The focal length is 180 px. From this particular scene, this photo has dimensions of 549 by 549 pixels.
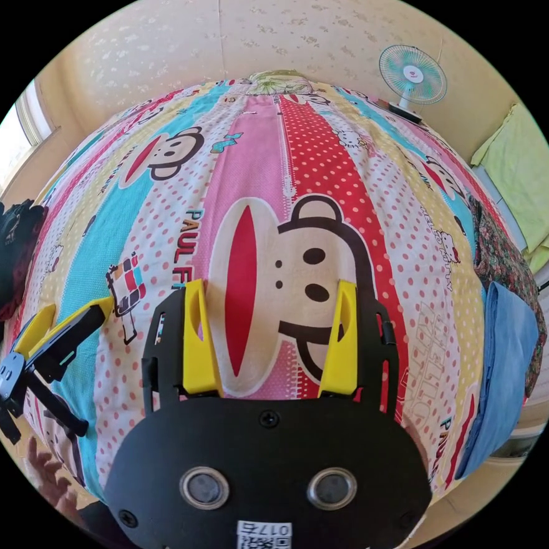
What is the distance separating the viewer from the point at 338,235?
0.178 meters

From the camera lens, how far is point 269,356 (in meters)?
0.131

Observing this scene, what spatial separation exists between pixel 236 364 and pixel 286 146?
0.312 m

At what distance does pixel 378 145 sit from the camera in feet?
0.925

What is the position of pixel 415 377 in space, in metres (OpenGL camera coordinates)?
(0.141, -0.099, -0.121)

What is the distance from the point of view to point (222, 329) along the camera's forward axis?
0.139 meters

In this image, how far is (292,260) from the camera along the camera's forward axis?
16.6cm

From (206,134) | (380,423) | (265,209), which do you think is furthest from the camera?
(206,134)

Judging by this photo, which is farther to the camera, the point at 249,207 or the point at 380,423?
the point at 249,207

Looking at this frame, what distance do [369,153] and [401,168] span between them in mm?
67

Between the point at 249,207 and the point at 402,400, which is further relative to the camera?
the point at 249,207

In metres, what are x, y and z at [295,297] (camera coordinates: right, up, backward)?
(0.018, -0.020, -0.151)

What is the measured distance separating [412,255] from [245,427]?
23.1 cm

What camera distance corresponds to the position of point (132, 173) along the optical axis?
0.231 metres

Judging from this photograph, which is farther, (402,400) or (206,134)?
(206,134)

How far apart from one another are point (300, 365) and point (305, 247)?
0.109 meters

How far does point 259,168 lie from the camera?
224 millimetres

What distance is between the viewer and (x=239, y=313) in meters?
0.144

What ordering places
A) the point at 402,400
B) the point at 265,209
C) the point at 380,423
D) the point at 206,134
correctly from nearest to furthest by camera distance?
the point at 380,423
the point at 402,400
the point at 265,209
the point at 206,134

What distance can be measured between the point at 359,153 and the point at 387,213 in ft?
0.465

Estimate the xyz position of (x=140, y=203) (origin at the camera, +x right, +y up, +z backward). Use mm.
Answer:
(-194, 106, -200)

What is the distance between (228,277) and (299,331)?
0.079 metres

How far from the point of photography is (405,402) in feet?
0.366
